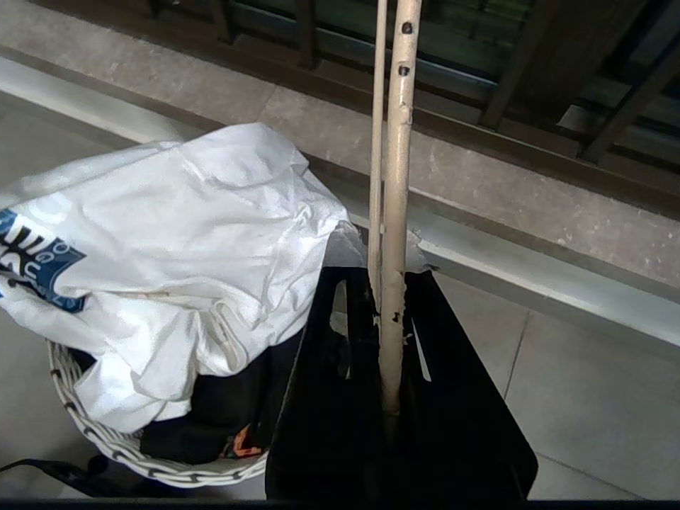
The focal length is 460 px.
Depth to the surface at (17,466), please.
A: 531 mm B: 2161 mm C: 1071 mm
A
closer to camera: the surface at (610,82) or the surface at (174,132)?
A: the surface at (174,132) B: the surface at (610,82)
B
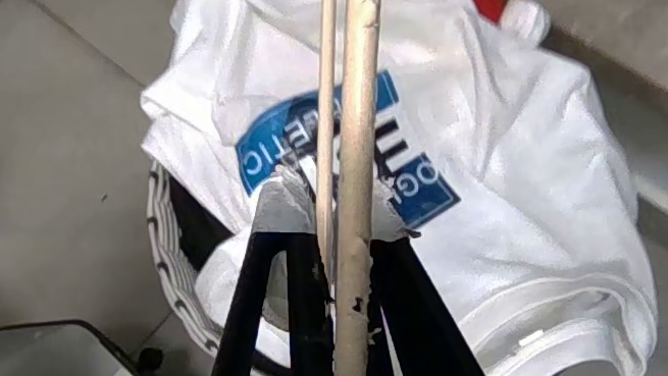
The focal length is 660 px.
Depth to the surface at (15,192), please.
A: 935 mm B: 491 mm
A
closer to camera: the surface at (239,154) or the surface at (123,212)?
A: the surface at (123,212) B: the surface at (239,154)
B
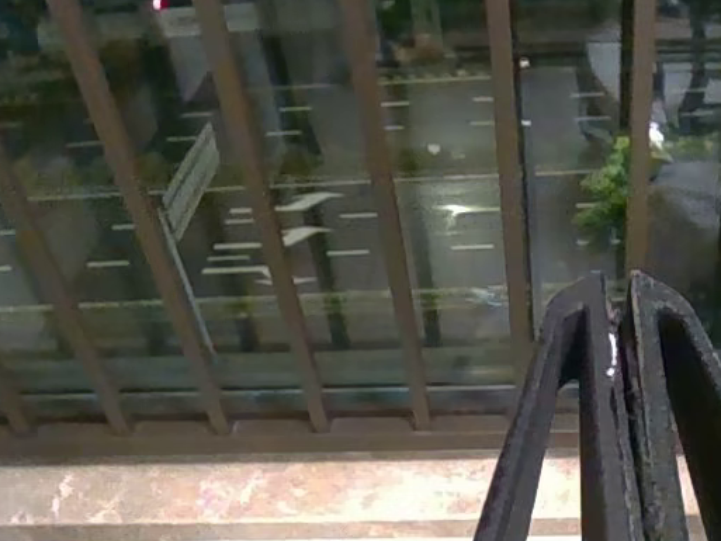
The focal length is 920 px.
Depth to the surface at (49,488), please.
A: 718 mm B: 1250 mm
B
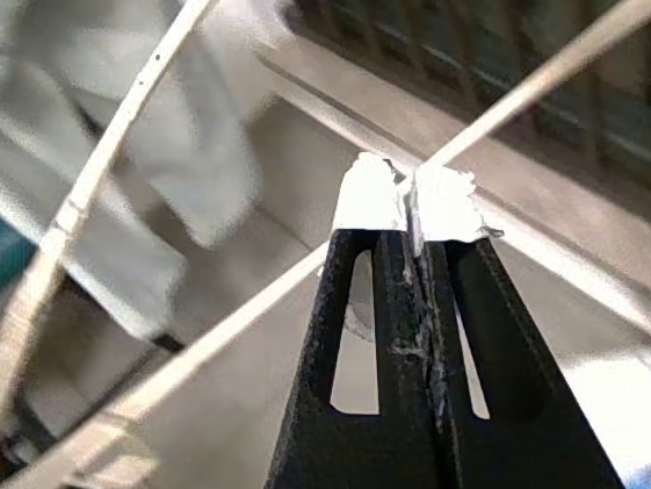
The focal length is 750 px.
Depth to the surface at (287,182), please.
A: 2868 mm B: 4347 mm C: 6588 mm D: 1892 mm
D
